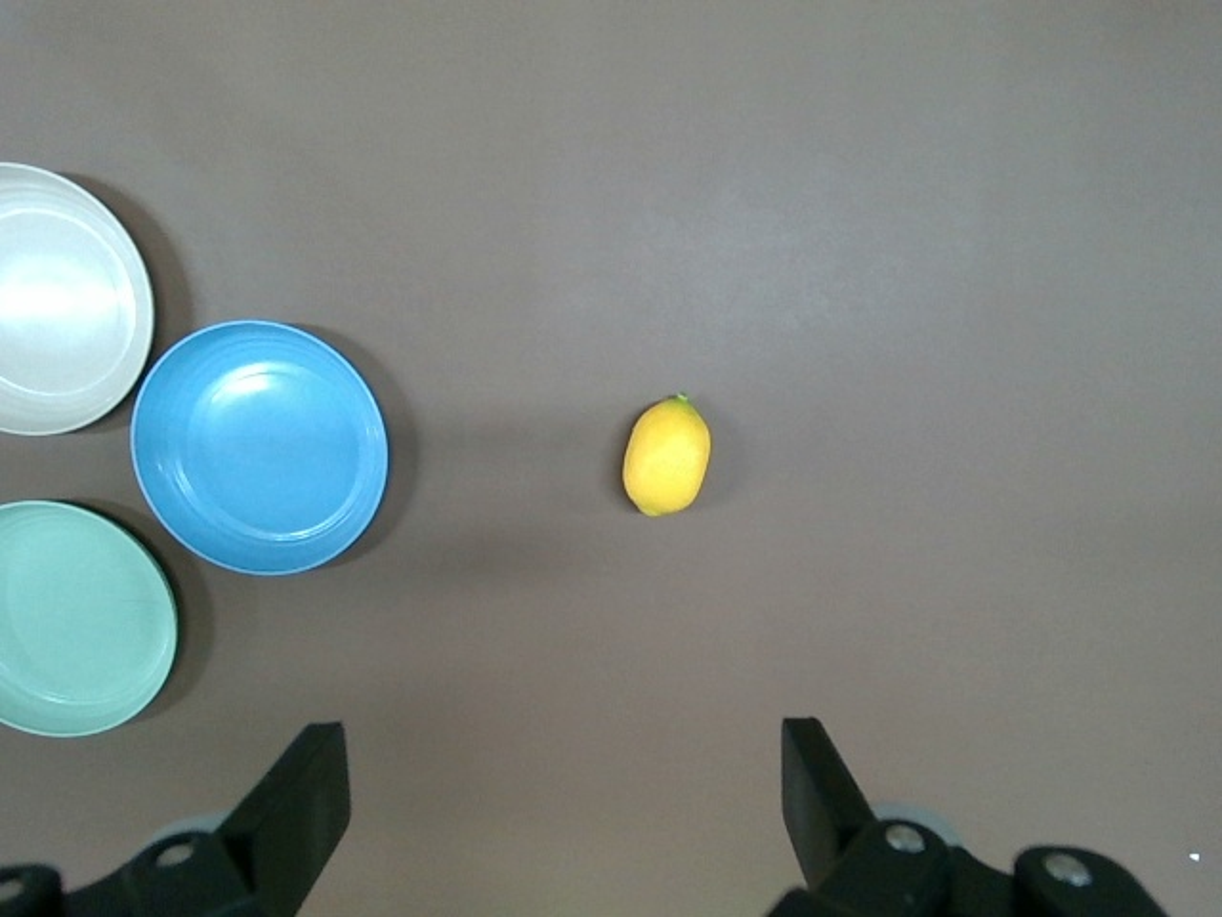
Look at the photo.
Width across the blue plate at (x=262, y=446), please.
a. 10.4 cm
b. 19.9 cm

b

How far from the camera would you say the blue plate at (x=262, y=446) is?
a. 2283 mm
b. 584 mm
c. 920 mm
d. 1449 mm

b

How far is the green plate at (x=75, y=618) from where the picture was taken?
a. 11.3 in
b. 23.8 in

b

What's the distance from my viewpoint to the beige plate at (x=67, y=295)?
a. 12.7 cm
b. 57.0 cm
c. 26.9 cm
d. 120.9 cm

b

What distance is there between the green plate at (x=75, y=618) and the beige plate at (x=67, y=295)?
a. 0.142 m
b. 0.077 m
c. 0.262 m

c

